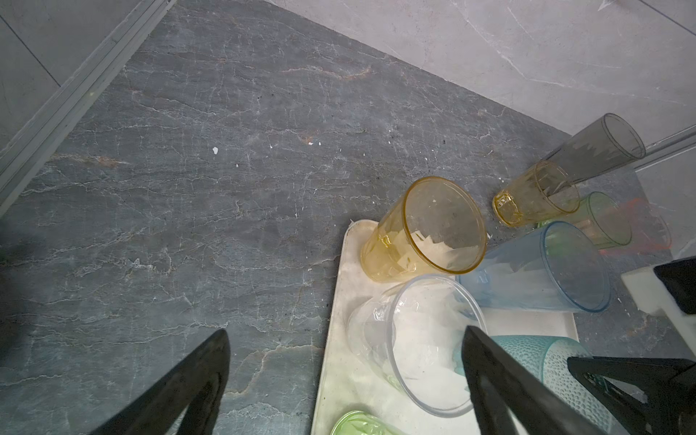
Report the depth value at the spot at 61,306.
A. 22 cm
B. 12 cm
A
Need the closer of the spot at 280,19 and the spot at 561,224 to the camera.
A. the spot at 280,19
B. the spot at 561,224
B
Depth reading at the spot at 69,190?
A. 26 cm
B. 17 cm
A
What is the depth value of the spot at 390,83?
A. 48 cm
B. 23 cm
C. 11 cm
A
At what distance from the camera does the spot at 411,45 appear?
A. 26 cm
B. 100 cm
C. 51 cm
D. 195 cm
C
